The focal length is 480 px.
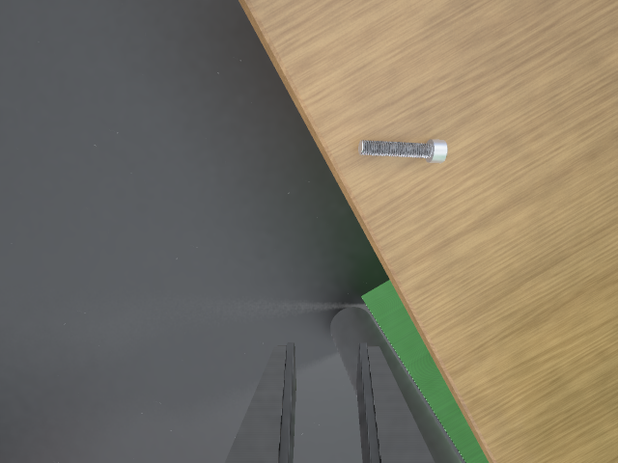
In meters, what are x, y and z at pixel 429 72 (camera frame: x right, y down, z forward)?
(0.062, -0.082, 0.247)

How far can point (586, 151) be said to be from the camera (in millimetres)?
274

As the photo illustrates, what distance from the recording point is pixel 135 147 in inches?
31.87

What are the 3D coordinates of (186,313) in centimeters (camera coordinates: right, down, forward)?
(-23.4, 15.6, 91.1)

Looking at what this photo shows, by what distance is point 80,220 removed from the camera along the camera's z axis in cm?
83.0

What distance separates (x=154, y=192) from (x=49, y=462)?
1.973ft

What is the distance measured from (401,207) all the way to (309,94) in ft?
0.264

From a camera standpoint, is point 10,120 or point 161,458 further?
point 161,458

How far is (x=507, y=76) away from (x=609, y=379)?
22.3cm

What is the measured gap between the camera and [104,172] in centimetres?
81.3

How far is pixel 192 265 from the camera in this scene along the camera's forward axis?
88.6cm

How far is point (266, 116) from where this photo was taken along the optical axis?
32.66 inches

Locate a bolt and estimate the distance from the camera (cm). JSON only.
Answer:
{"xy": [407, 149], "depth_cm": 24.7}

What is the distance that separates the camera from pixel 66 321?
2.879 ft

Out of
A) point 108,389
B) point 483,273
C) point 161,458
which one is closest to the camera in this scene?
point 483,273

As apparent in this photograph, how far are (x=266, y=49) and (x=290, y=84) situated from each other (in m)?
0.027

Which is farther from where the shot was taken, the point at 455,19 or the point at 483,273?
the point at 483,273

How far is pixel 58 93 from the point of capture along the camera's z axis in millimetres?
767
